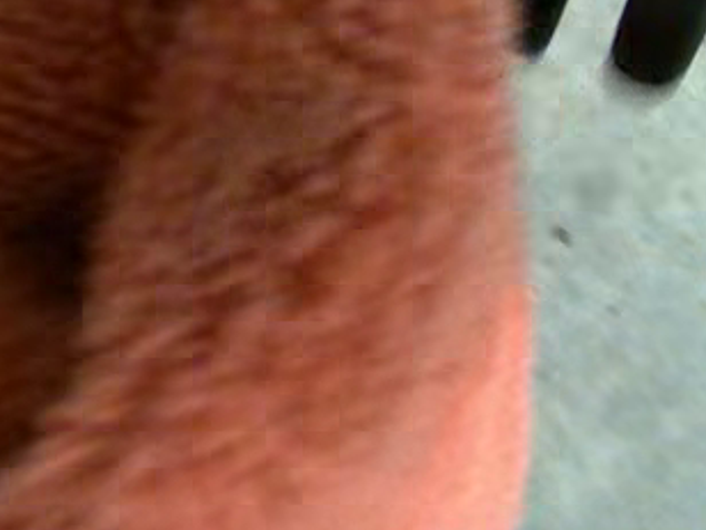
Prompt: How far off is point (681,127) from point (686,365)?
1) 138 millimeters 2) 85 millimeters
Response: 1) 138 millimeters

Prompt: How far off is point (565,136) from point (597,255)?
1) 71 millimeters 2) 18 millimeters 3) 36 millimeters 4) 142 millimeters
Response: 1) 71 millimeters

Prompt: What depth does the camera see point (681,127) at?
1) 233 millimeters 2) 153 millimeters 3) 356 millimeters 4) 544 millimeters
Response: 4) 544 millimeters

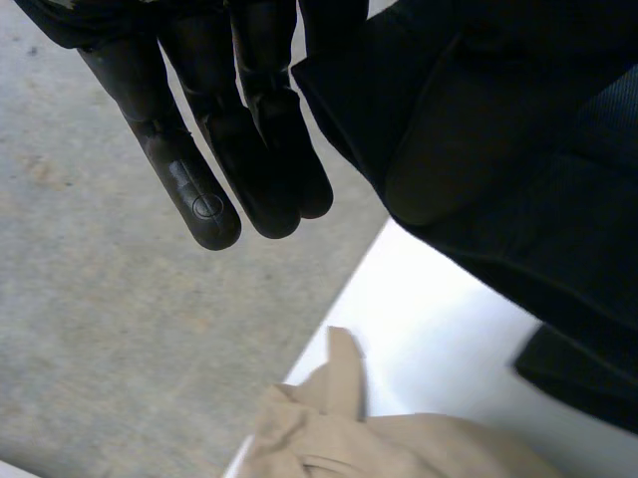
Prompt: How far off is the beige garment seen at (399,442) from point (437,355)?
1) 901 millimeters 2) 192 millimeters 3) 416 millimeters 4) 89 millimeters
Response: 4) 89 millimeters

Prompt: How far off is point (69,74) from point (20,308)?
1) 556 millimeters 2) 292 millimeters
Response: 2) 292 millimeters

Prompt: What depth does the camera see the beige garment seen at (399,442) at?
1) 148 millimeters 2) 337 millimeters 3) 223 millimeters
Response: 3) 223 millimeters

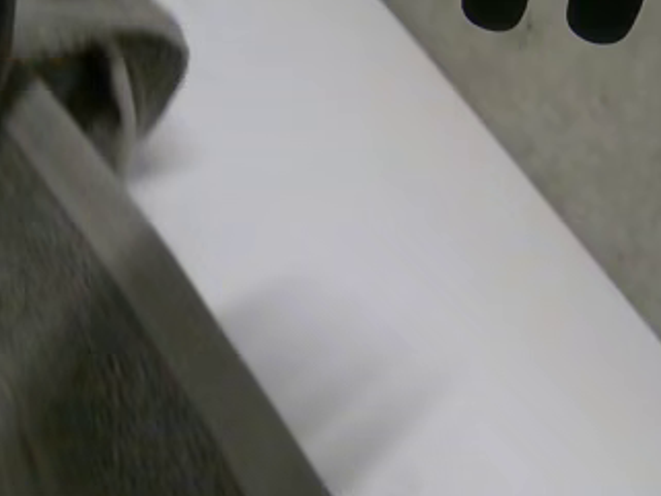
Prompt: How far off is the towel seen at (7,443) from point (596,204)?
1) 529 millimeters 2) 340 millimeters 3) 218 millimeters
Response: 1) 529 millimeters

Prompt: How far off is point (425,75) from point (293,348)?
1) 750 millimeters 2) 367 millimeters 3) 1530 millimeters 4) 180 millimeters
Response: 2) 367 millimeters

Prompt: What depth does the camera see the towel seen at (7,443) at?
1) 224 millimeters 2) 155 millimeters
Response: 1) 224 millimeters

